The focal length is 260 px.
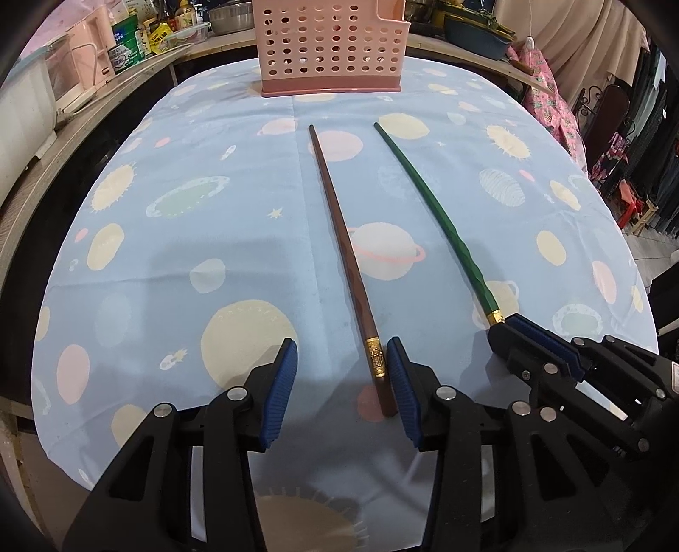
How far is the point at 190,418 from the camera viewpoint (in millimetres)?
69

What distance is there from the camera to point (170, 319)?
12.9 centimetres

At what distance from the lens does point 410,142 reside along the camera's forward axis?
213 millimetres

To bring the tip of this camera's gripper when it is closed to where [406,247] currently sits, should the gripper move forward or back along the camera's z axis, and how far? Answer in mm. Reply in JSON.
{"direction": "forward", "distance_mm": 27}

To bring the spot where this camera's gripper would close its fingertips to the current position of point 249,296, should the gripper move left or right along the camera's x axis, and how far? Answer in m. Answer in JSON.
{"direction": "left", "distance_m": 0.050}

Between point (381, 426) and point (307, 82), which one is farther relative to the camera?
point (307, 82)

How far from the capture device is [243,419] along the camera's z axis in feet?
0.226

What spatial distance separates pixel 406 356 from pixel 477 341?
0.057m

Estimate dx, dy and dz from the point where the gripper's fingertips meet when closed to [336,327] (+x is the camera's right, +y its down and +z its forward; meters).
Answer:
(-0.002, -0.008, 0.002)

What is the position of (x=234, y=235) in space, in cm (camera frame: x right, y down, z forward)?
(-6.9, -2.6, 15.8)

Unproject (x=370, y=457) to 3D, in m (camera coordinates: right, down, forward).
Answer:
(0.014, 0.086, 0.101)

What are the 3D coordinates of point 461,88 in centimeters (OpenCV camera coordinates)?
(20.3, -31.5, 32.0)

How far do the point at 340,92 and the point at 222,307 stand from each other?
0.288 metres

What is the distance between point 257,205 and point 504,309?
177 mm

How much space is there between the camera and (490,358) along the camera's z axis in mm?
124

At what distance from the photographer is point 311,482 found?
0.093 meters

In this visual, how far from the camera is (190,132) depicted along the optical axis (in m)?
0.224

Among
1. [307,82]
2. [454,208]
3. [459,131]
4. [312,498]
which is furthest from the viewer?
[307,82]

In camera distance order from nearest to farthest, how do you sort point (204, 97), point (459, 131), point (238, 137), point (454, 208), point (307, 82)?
point (454, 208), point (238, 137), point (459, 131), point (307, 82), point (204, 97)

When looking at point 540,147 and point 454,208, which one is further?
point 540,147

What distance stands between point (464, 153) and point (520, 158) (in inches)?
3.41

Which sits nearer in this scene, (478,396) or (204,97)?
(478,396)

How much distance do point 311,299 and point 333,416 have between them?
0.062 meters

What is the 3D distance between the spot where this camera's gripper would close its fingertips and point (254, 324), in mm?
46

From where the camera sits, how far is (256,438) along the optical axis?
0.206ft

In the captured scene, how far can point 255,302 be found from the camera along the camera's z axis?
0.137 meters
